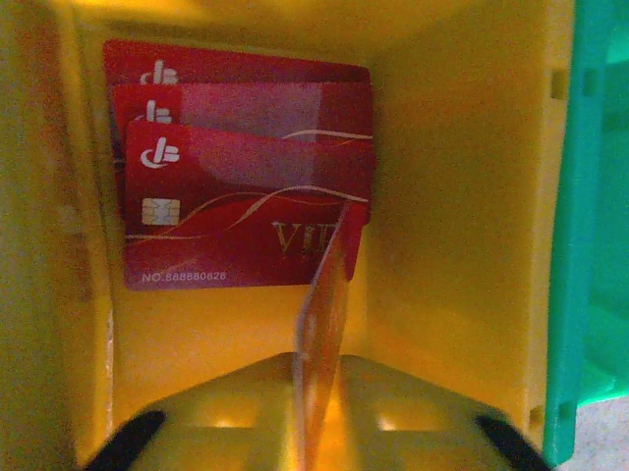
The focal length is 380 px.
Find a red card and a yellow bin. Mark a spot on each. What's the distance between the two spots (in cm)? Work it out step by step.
Red card: pixel (228, 208), depth ≈ 12.6 cm
Yellow bin: pixel (448, 289), depth ≈ 12.3 cm
Difference in the image plane ≈ 7.6 cm
Depth difference = 12.6 - 12.3 = 0.3 cm
Distance = sqrt(difference in the image plane^2 + depth difference^2) = sqrt(7.6^2 + 0.3^2) = 7.6 cm
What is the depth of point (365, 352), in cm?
16.3
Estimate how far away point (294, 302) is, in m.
0.149
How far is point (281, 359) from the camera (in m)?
0.085
